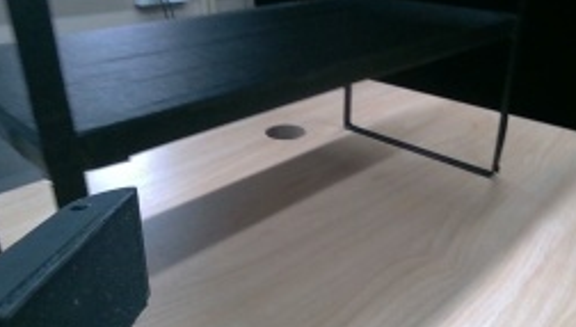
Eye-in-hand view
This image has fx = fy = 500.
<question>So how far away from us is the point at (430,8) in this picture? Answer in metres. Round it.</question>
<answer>About 0.59 m.</answer>
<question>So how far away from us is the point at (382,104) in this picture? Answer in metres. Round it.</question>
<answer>About 0.90 m.</answer>
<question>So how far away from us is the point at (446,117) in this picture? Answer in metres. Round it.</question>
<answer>About 0.83 m.</answer>
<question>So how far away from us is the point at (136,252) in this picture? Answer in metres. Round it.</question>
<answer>About 0.09 m.</answer>
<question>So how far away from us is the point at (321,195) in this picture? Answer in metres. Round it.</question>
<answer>About 0.59 m.</answer>
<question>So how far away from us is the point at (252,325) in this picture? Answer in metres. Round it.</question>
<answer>About 0.39 m.</answer>
